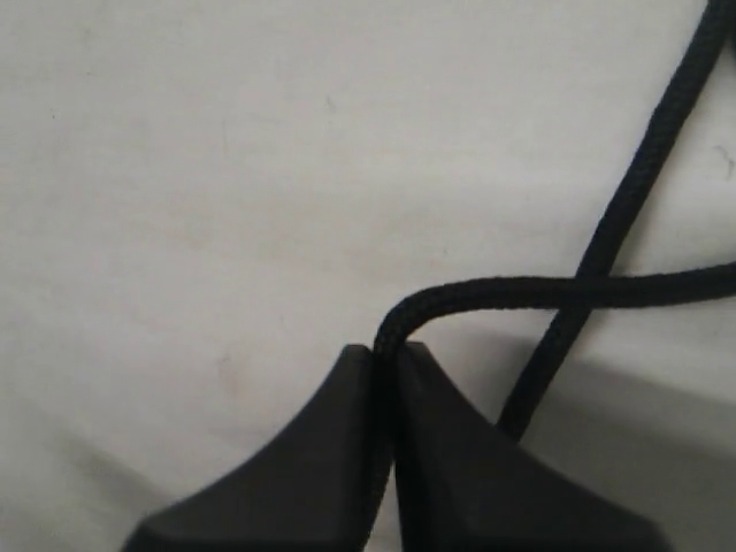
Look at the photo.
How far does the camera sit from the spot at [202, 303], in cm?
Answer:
The spot at [202, 303] sits about 22.1 centimetres away.
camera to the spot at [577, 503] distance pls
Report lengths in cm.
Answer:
Approximately 6.1 centimetres.
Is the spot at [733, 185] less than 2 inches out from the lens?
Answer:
No.
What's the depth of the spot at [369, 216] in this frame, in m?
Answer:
About 0.179 metres.
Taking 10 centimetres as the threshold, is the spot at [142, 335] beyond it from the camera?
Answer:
Yes.
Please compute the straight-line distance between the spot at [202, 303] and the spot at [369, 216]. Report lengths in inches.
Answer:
They're about 3.3 inches apart.
